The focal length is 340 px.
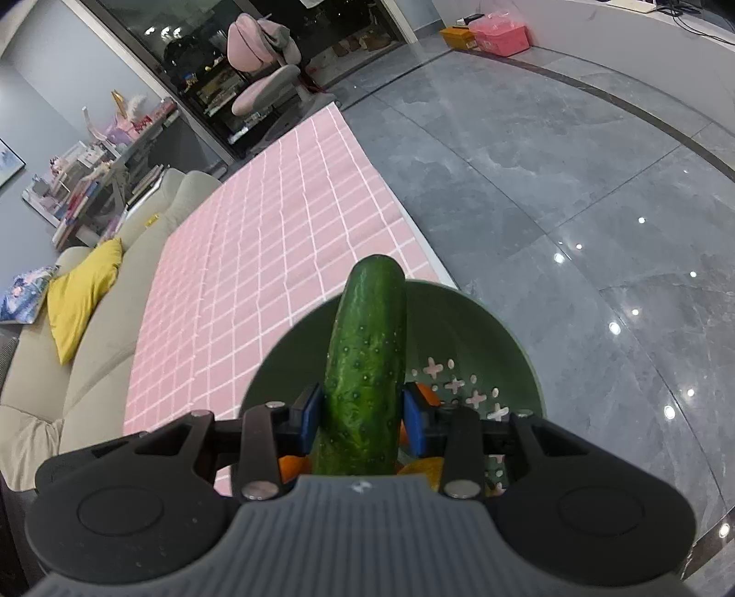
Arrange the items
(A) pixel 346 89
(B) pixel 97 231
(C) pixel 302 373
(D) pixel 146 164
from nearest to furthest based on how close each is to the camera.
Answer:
(C) pixel 302 373 < (B) pixel 97 231 < (D) pixel 146 164 < (A) pixel 346 89

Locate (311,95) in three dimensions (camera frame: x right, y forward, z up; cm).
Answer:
(-32.9, 187.6, 136.7)

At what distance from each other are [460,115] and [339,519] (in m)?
1.419

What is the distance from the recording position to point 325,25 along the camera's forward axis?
255.6 cm

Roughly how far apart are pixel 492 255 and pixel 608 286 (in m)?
0.291

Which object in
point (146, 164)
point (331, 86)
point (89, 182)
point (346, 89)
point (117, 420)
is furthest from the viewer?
point (331, 86)

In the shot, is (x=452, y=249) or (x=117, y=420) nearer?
(x=117, y=420)

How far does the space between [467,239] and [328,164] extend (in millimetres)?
449

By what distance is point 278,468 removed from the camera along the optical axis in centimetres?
6.4

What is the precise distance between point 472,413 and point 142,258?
1.102 metres

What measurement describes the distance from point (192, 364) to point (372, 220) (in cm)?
31.3

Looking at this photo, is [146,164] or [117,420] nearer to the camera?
[117,420]

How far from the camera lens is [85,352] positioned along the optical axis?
832 mm

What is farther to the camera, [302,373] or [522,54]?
[522,54]

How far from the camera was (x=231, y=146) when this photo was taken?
222.4 centimetres

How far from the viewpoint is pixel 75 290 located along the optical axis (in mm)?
978

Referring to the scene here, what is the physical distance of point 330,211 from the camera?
1.457 feet

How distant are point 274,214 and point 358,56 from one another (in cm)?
296.9

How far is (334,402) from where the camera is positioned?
0.122 metres

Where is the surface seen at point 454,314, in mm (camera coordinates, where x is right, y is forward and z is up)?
(54, 198, -3)

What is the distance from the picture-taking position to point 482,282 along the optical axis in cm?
75.0

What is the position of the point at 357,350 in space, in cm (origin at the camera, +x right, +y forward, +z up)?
(-0.2, 13.0, -1.6)

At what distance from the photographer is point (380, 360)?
128 millimetres
